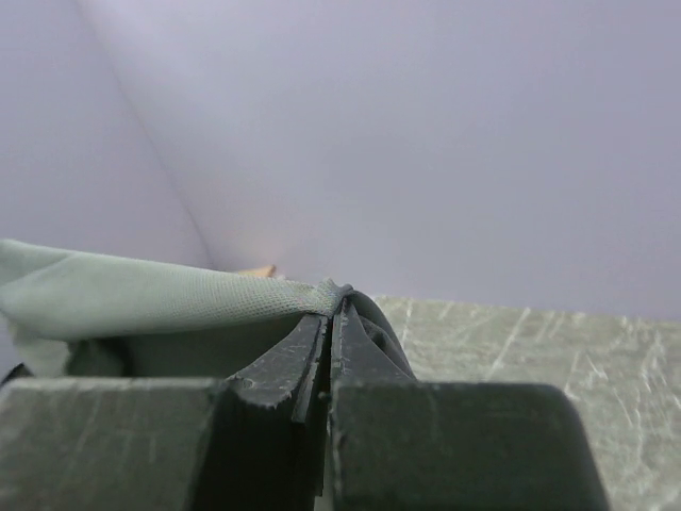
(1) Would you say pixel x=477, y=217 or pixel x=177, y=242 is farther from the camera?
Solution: Pixel x=177, y=242.
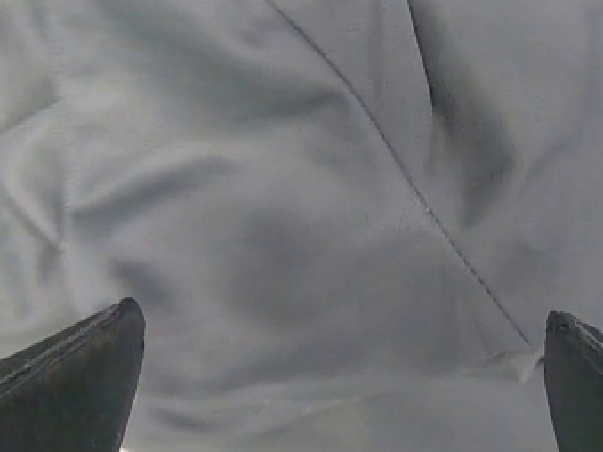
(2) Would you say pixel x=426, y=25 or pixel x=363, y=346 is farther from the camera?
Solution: Pixel x=363, y=346.
